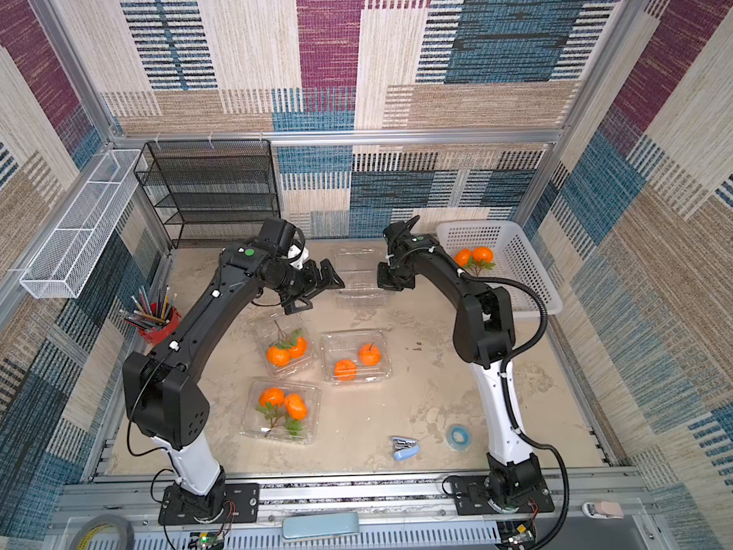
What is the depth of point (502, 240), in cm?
115.8
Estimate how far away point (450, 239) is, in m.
1.158
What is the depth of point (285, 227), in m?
0.665
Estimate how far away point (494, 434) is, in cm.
67.5
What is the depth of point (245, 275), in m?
0.561
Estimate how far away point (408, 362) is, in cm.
94.9
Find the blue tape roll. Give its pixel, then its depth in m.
(458, 438), 0.830 m
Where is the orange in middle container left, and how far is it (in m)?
(345, 369), 0.888 m
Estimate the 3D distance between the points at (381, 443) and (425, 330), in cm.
33.1
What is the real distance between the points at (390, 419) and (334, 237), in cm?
64.2
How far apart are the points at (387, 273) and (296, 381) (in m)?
0.368
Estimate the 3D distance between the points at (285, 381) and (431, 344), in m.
0.405
